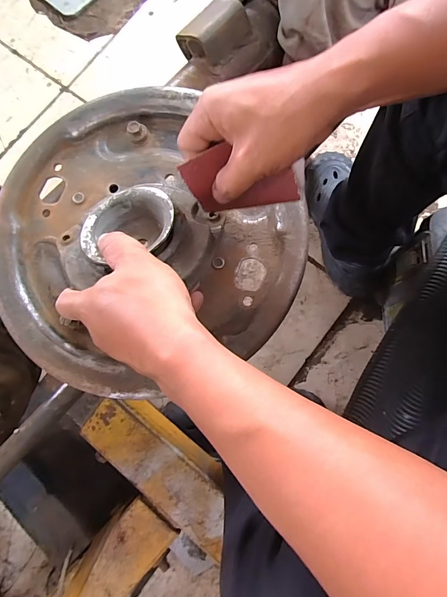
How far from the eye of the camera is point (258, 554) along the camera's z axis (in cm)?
21.3

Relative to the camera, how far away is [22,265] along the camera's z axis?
0.336 meters

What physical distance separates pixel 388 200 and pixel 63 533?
0.605 meters

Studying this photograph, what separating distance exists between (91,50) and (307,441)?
0.940 m

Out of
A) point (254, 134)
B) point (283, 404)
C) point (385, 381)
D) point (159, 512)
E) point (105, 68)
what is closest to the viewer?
point (283, 404)

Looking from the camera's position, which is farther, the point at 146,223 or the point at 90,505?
the point at 90,505

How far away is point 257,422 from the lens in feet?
0.576

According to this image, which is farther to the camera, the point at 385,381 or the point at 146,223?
the point at 385,381

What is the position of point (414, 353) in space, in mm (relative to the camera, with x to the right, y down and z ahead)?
(234, 66, 422)

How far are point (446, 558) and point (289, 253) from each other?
0.225 metres

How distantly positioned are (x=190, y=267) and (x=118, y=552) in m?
0.409

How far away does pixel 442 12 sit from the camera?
176 millimetres

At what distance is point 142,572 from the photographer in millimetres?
469

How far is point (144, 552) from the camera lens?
0.469m

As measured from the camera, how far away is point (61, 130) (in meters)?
0.345

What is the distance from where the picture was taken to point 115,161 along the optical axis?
0.352m

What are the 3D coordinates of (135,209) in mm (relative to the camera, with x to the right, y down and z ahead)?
(-78, -80, 308)

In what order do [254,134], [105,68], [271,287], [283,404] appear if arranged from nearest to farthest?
[283,404] → [254,134] → [271,287] → [105,68]

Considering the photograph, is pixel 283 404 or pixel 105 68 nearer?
pixel 283 404

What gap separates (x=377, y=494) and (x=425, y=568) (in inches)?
1.04

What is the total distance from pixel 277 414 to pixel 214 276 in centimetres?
16.7

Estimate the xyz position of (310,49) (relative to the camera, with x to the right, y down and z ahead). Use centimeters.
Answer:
(10.0, -28.6, 37.7)

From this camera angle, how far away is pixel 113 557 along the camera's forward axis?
47.0 centimetres
